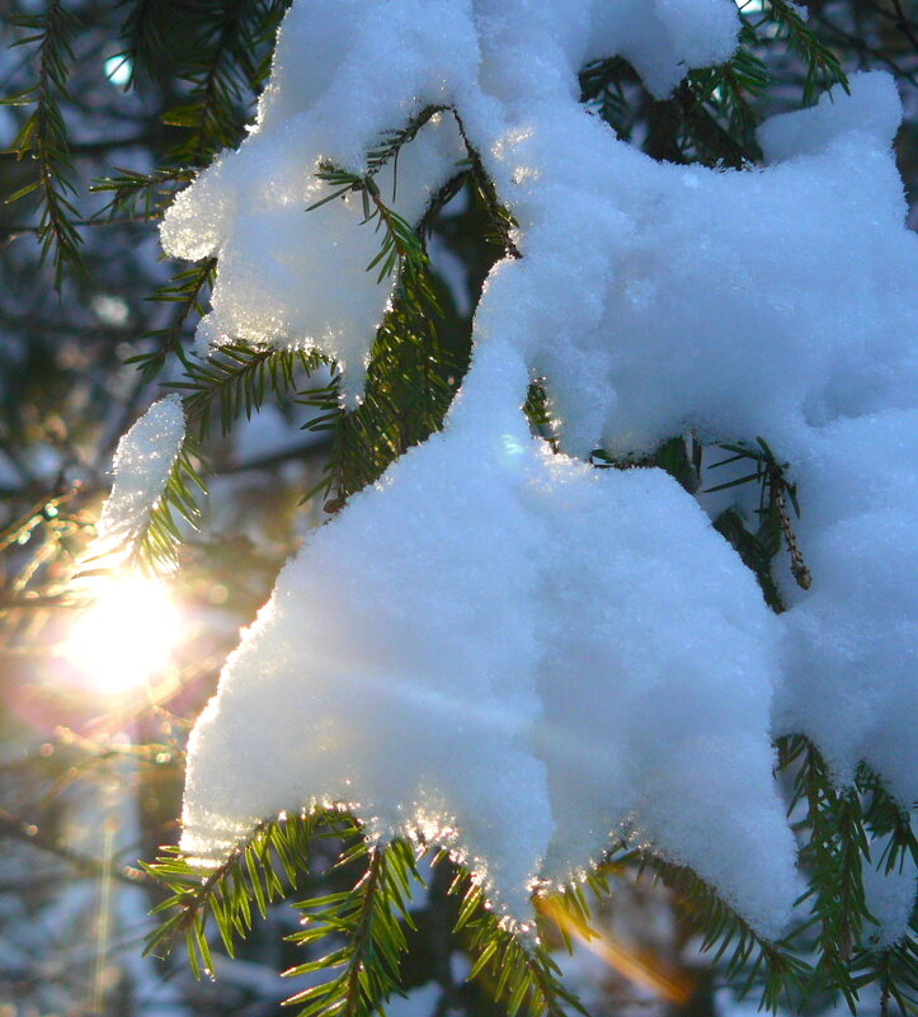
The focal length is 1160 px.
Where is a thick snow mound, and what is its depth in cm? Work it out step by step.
Position in the image: (513, 676)
Opposite edges: (244, 645), (767, 701)
Apparent size = sqrt((767 - 244)**2 + (701 - 645)**2) = 526 px
Real size ~ 17.0 cm
Distance = focal length * real size / apparent size = 1160 * 17.0 / 526 = 37.5 cm
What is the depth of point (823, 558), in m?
0.426
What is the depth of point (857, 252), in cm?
45.2
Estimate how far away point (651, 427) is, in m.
0.447
